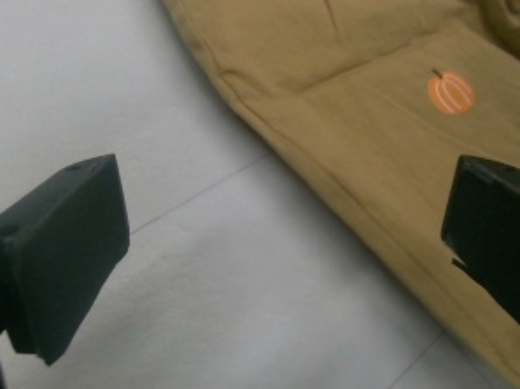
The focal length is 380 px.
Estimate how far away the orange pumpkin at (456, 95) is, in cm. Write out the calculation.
Actual size ≈ 2.4 cm
Edges: (427, 83), (472, 103)
Apparent size = √((472 − 427)² + (103 − 83)²) = 49 px
Depth = focal length × actual size ÷ apparent size = 380 × 2.4 ÷ 49 = 18.6 cm
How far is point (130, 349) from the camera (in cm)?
11.9
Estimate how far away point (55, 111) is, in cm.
14.8
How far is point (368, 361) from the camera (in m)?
0.129
